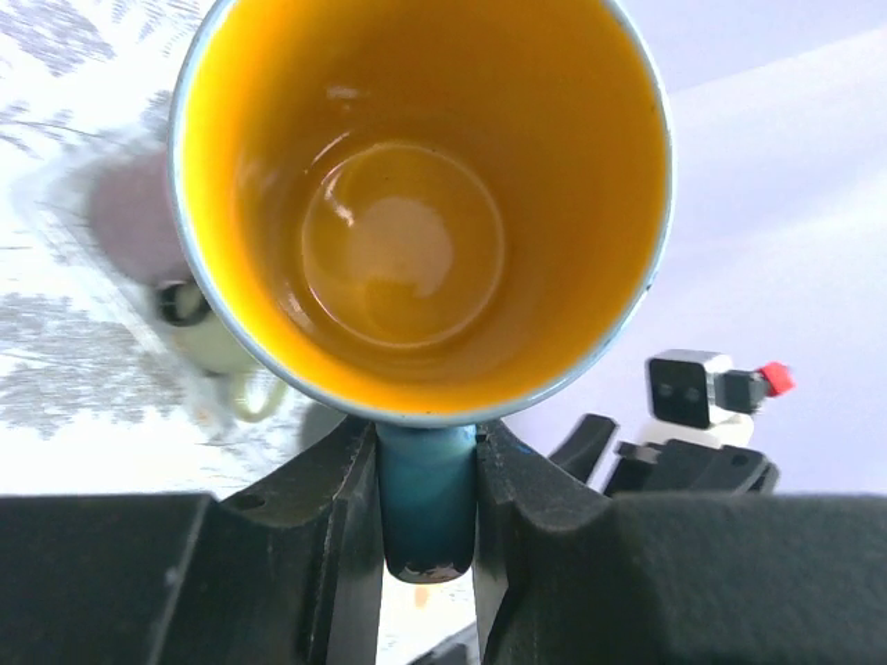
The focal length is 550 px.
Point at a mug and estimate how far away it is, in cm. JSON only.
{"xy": [423, 194], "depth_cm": 14.8}
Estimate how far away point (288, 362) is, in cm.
9.0
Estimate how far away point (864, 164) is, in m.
0.68
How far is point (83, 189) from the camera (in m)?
0.36
